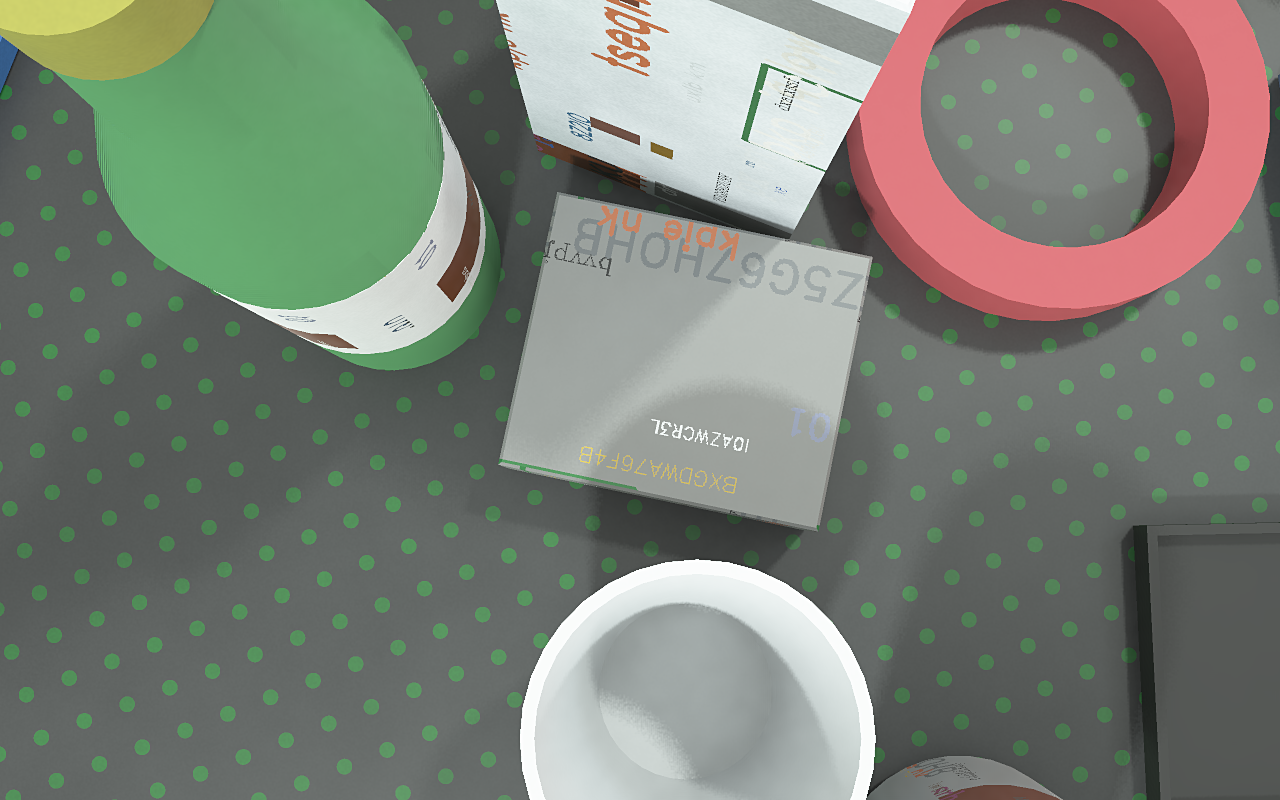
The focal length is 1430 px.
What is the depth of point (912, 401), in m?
0.393
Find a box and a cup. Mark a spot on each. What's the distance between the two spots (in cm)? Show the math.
Box: at (686, 362), depth ≈ 36.2 cm
Cup: at (697, 694), depth ≈ 38.2 cm
Offset across the image ≈ 8.9 cm
Depth offset = 38.2 - 36.2 = 2.0 cm
Distance = √(offset across the image² + depth offset²) = √(8.9² + 2.0²) = 9.1 cm
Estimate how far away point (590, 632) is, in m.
0.328
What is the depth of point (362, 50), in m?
0.240
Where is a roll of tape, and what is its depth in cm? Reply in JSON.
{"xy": [1084, 279], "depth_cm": 37.1}
